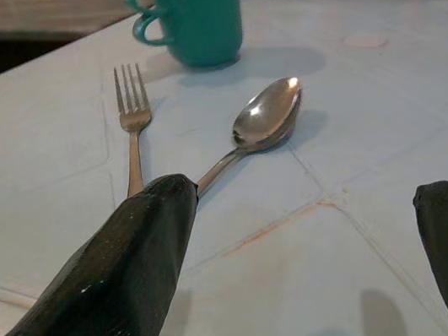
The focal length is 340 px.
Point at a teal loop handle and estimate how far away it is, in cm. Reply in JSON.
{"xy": [143, 22], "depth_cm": 28.7}
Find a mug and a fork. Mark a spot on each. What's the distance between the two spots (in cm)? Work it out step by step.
Mug: at (197, 9), depth ≈ 29.2 cm
Fork: at (135, 118), depth ≈ 26.3 cm
Gap in the image plane ≈ 10.6 cm
Depth gap = 29.2 − 26.3 = 2.9 cm
Straight-line distance = √(gap in the image plane² + depth gap²) = √(10.6² + 2.9²) = 11.0 cm
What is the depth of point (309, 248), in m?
0.164
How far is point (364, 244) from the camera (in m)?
0.163
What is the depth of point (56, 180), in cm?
22.0
